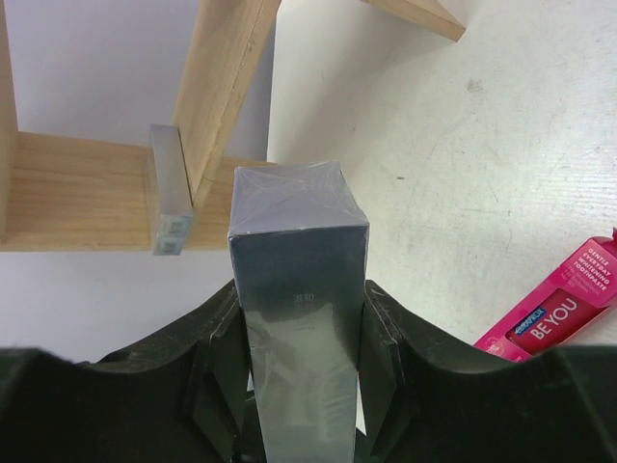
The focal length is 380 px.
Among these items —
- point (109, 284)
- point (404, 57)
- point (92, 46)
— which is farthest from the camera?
point (109, 284)

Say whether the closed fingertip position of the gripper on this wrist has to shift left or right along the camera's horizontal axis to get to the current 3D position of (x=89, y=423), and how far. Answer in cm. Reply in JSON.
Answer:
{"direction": "left", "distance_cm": 2.3}

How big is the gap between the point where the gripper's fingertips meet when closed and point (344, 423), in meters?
0.061

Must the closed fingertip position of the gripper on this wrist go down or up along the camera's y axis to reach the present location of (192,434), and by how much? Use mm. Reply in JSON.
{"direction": "down", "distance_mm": 20}

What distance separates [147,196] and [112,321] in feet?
1.045

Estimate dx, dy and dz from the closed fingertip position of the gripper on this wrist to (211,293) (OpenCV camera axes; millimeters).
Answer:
(-202, 119, 673)

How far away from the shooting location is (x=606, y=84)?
28.3 cm

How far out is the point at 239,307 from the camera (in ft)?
0.367

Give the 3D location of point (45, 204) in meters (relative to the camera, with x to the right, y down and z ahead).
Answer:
(-0.336, -0.034, 0.484)

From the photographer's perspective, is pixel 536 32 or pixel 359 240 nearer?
pixel 359 240

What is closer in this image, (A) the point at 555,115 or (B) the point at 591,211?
(B) the point at 591,211

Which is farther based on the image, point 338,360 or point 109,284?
point 109,284

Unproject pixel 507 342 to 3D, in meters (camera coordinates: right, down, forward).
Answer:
(0.165, 0.092, 0.308)

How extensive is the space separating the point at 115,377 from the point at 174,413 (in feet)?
0.074

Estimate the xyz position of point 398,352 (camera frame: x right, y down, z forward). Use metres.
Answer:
(0.020, 0.026, 0.080)

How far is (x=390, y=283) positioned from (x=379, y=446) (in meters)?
0.386

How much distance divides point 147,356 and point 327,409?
94 millimetres

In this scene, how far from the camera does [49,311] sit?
667 mm

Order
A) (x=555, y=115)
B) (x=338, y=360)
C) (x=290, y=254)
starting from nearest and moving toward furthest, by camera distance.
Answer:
1. (x=290, y=254)
2. (x=338, y=360)
3. (x=555, y=115)

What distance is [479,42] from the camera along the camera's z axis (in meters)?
0.376

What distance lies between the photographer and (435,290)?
41.7cm

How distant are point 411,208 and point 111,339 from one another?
62.2cm

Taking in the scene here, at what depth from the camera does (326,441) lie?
155mm

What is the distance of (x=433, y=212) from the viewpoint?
1.384 ft

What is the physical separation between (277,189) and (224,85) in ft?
0.995

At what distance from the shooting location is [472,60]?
38.2cm

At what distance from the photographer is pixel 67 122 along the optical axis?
0.641m
